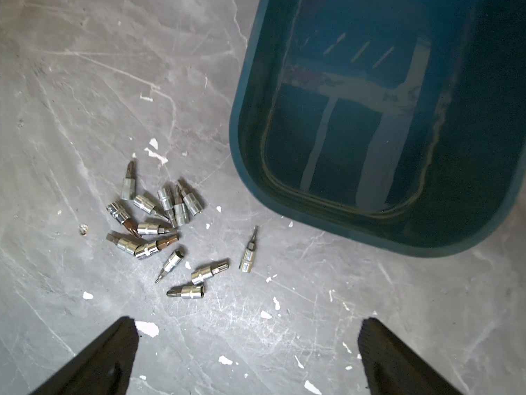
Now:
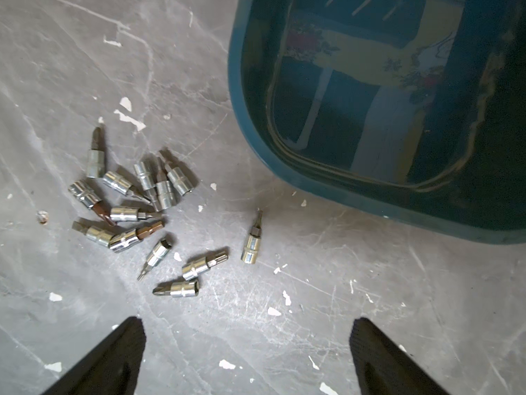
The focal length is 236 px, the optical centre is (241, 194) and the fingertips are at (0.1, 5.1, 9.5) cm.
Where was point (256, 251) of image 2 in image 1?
[251, 262]
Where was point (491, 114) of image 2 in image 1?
[435, 159]
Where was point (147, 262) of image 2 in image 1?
[164, 269]
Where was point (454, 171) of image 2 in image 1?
[408, 204]
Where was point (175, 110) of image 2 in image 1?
[191, 149]
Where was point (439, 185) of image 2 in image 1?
[396, 214]
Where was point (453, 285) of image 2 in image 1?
[416, 297]
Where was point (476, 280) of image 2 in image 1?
[436, 294]
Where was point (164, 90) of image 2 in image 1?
[183, 134]
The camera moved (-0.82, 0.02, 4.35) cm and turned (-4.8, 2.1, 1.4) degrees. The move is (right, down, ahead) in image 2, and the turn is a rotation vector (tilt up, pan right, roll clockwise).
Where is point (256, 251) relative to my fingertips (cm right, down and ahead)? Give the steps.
Match in image 1: (251, 262)
Lens distortion: small
With the camera's turn undone = (251, 262) rotated by (4.8, -2.1, -1.4) degrees = (244, 241)
Disparity in x = 244 - 256 = -12 px
Pixels from centre = 244 - 241 = 3 px
Depth = (focal length × move right - pixels from centre × move ahead) / disparity = (236 × (-0.82) - 3 × 4.35) / (-12) = (-193.52 - 13.05) / (-12) = -206.57 / (-12) = 17.2 cm
Right of the camera ≈ 1.1 cm
Down from the camera ≈ 3.9 cm
Offset = (right, down, depth) - fingertips = (1.1, 3.9, 17.2) - (0.1, 5.1, 9.5) = (1.0, -1.2, 7.7) cm
Between the fingers? no
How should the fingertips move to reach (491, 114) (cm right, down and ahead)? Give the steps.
Match in image 1: (435, 159)
Lens distortion: small
With the camera's turn undone = (435, 159) rotated by (4.8, -2.1, -1.4) degrees = (423, 135)
Disparity in x = 423 - 491 = -68 px
Pixels from centre = 423 - 241 = 182 px
Depth = (focal length × move right - pixels from centre × move ahead) / disparity = (236 × (-0.82) - 182 × 4.35) / (-68) = (-193.52 - 791.7) / (-68) = -985.22 / (-68) = 14.5 cm
Right of the camera ≈ 15.4 cm
Down from the camera ≈ -4.6 cm
Offset = (right, down, depth) - fingertips = (15.4, -4.6, 14.5) - (0.1, 5.1, 9.5) = (15.3, -9.7, 5.0) cm
Between the fingers? no
